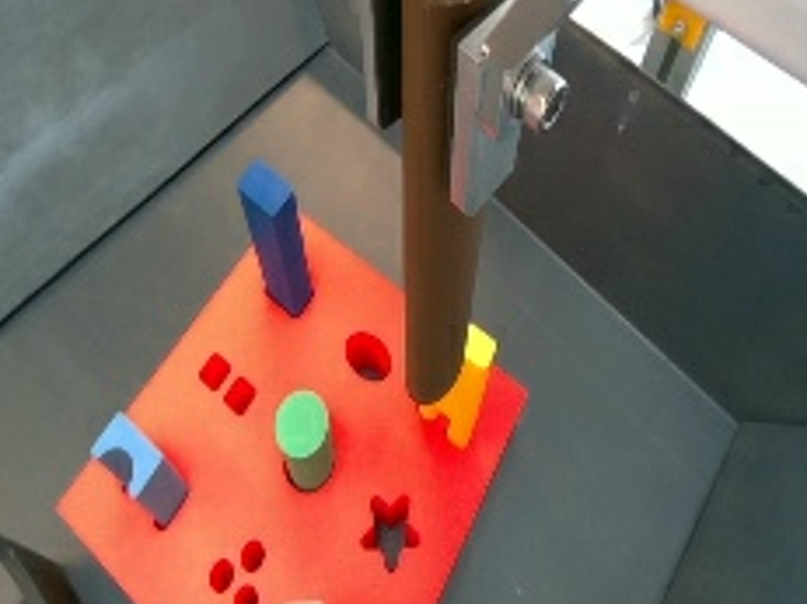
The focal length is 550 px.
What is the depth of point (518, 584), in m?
0.39
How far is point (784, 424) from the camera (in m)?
0.42
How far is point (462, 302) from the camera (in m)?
0.20
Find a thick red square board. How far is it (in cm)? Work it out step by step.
Position in the image: (232, 466)
Opposite edges: (154, 374), (441, 590)
Span in the image = √((441 − 154)² + (590 − 374)²) = 359 px
Real span ≈ 23.1 cm
Depth = focal length × real span / span in the image = 550 × 23.1 / 359 = 35.4 cm
